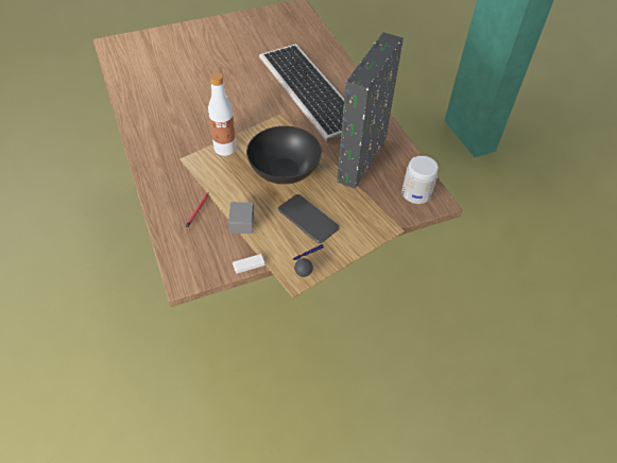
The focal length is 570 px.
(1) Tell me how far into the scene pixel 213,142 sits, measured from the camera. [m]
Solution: around 1.51 meters
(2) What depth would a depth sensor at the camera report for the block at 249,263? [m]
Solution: around 1.29 meters
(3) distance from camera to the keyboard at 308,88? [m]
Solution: around 1.69 meters
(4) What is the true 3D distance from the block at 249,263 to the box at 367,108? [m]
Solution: around 0.44 meters
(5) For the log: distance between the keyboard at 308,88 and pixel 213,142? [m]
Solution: around 0.36 meters
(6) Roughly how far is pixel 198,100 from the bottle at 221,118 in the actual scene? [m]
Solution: around 0.28 meters
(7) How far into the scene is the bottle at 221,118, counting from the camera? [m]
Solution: around 1.43 meters
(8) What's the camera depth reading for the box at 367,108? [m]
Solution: around 1.28 meters
